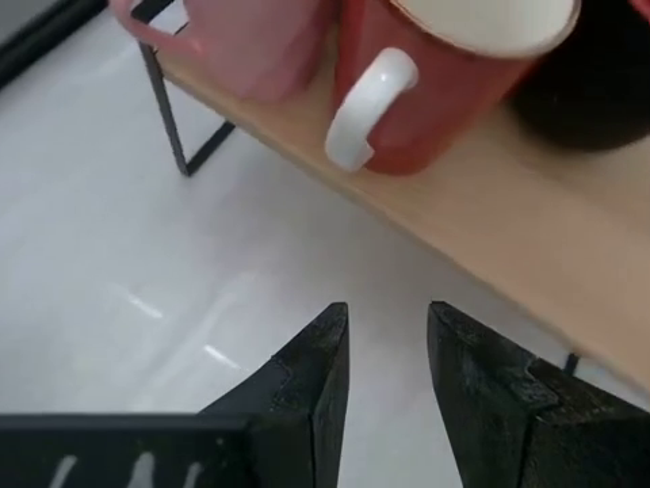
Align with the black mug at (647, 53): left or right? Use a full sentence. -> To grasp the black mug at (647, 53), the jaws have to slide right.
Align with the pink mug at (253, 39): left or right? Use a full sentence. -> To grasp the pink mug at (253, 39), the jaws have to slide left.
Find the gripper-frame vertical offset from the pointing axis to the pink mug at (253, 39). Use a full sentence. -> The TCP, moving up or down in the gripper's own frame to center on the pink mug at (253, 39), needs to go 78 mm up.
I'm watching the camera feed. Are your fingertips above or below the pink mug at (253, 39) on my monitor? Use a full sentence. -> In the picture, the fingertips are below the pink mug at (253, 39).
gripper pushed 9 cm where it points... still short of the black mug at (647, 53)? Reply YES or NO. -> YES
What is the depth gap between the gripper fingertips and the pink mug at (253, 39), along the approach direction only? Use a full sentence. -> The approach depth from the fingertips to the pink mug at (253, 39) is about 134 mm.
